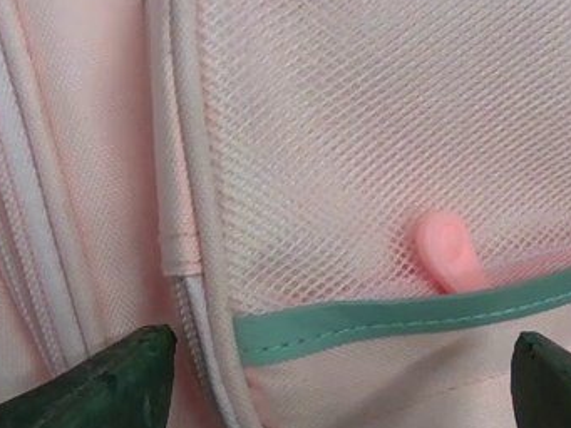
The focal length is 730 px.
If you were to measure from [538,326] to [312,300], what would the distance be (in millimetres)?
57

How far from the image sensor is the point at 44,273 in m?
0.137

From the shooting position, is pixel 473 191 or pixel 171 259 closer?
pixel 171 259

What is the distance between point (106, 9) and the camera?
142 mm

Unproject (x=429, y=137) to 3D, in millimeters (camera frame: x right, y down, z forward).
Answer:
(31, -16, 151)

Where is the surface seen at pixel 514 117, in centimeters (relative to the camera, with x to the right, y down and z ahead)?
(5.1, -2.1, 15.9)

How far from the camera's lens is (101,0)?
0.141 metres

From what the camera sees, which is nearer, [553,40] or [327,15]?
[327,15]

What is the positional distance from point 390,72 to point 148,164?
0.052m

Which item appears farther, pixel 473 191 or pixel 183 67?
pixel 473 191

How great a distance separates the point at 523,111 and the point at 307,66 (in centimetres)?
5.3

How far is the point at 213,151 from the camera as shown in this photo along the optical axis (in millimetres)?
133

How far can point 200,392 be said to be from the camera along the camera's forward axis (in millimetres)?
146

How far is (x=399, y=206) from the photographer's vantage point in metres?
0.148

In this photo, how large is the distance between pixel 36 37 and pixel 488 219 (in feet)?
0.321

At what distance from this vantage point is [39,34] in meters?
0.136

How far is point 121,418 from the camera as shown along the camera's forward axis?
0.390 feet

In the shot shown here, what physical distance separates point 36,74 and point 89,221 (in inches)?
1.10

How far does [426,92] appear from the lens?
0.494 ft

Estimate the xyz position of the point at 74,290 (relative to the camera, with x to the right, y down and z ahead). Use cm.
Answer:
(-3.9, 1.4, 13.9)

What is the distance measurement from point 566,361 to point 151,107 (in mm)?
89
